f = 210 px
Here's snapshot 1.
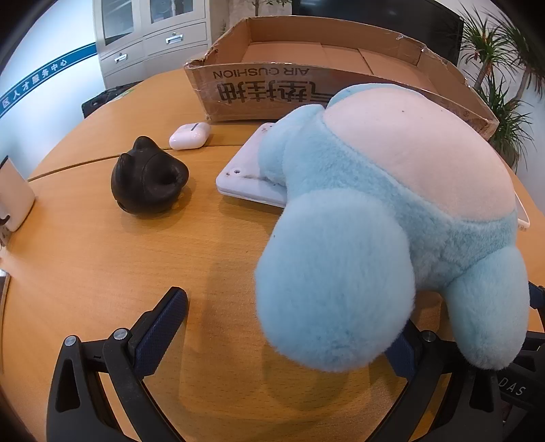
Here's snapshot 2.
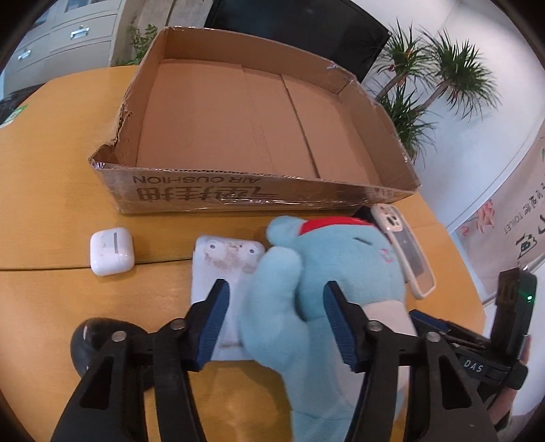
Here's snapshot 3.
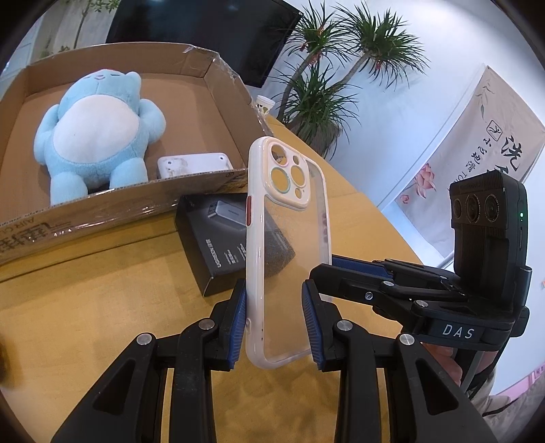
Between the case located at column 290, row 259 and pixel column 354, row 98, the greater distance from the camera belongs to pixel column 354, row 98.
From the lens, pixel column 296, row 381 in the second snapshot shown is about 10.9 cm away.
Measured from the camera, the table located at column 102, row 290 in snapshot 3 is 14.2 cm away.
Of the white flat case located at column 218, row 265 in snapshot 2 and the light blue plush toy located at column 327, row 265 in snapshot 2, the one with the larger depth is the white flat case.
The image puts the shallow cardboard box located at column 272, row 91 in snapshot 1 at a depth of 19.4 cm.
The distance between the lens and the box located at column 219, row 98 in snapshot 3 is 35.5 cm.
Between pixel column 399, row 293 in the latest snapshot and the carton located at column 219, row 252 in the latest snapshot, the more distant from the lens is the carton located at column 219, row 252 in the latest snapshot.
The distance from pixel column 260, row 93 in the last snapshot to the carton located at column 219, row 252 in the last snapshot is 160.7 cm.
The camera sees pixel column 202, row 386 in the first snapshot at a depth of 8.5 cm.
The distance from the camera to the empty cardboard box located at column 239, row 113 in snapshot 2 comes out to 25.3 cm.
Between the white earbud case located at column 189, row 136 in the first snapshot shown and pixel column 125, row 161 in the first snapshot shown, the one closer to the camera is pixel column 125, row 161 in the first snapshot shown.
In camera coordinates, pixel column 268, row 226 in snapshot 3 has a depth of 11.7 cm.
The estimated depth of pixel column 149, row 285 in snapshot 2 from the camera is 15.2 cm.
